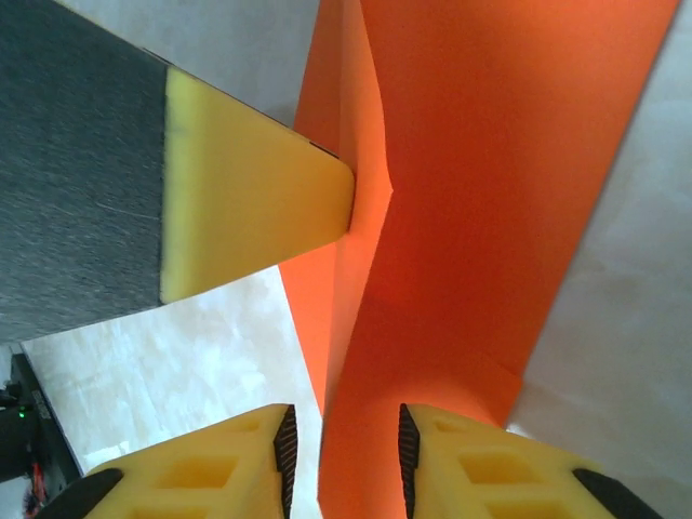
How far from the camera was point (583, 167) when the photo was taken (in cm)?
8.6

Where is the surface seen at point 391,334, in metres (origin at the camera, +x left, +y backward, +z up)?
(-0.012, -0.110, -0.018)

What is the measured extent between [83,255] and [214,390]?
0.449 feet

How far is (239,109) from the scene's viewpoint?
0.066 meters

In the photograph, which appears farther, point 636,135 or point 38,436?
point 38,436

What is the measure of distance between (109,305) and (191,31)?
169mm

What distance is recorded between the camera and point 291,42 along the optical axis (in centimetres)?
14.6

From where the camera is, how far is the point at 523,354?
96 millimetres

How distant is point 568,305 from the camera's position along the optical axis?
3.54 inches

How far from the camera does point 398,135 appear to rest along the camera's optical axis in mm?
106

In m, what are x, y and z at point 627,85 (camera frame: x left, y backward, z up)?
(-0.054, -0.080, 0.034)

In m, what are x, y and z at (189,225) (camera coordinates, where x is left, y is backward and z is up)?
(0.024, -0.065, 0.006)

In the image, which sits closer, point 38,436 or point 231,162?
point 231,162

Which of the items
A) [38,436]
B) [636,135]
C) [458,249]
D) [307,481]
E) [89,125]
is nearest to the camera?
[89,125]

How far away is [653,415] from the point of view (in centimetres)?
8.0

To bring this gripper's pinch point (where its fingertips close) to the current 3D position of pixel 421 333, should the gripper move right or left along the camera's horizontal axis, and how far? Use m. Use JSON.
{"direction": "right", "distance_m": 0.018}

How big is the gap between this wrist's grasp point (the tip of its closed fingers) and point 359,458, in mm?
25

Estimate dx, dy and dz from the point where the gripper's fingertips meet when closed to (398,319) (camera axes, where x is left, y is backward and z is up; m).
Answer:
(-0.013, -0.016, 0.021)

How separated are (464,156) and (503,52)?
0.078ft

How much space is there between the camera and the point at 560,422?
0.092 m

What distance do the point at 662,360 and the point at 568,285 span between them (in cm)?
2.1

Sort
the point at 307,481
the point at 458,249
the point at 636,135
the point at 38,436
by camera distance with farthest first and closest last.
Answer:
the point at 38,436 > the point at 307,481 > the point at 458,249 > the point at 636,135

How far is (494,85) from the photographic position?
0.313ft

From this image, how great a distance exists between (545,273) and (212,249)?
0.227 ft

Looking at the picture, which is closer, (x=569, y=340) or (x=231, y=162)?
(x=231, y=162)

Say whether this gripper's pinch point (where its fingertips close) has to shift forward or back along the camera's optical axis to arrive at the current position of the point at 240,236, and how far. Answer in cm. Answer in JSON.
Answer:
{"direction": "back", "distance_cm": 2.2}
